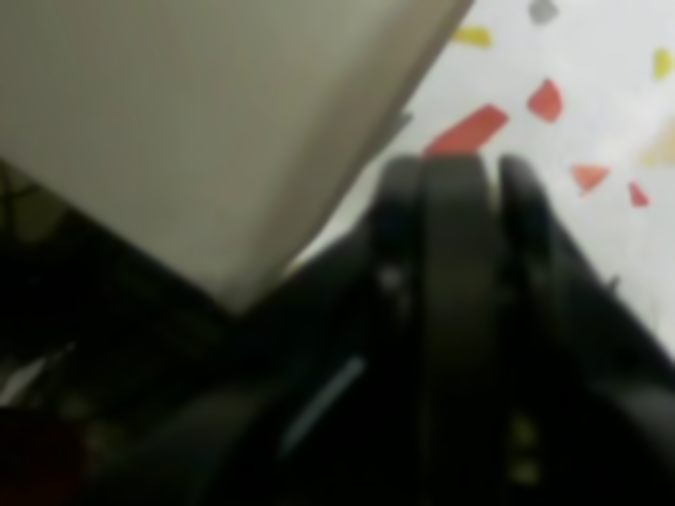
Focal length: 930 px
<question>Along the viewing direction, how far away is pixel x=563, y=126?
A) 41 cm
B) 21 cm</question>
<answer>B) 21 cm</answer>
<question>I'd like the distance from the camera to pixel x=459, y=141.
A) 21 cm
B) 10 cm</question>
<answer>A) 21 cm</answer>
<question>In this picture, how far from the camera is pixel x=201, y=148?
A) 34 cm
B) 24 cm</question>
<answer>B) 24 cm</answer>
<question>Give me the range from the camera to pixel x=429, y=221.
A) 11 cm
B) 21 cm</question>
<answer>A) 11 cm</answer>
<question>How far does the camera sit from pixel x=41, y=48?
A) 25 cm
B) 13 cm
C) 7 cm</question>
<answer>A) 25 cm</answer>
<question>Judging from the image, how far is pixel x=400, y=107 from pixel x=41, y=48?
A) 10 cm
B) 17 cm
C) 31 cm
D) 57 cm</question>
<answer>A) 10 cm</answer>
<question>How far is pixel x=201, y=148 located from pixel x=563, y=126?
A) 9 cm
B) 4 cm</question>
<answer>A) 9 cm</answer>
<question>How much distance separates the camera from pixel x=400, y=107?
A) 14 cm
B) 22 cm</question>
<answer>B) 22 cm</answer>
